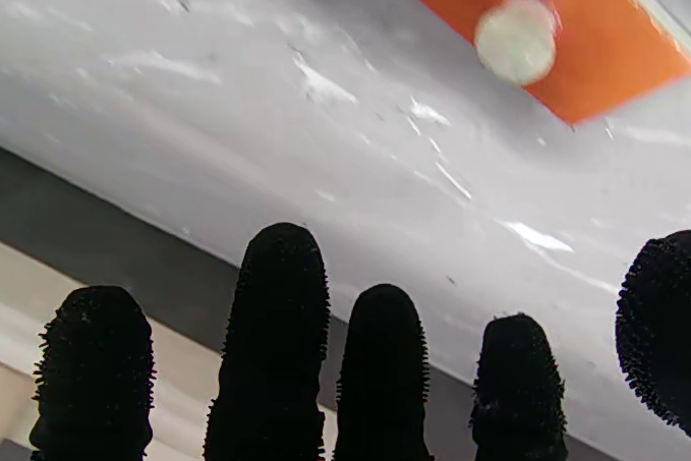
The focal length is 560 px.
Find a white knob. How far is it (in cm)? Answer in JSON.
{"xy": [516, 26], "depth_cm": 9.7}
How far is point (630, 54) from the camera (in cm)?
10.0
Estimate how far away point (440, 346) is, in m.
0.356
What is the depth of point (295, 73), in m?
0.151
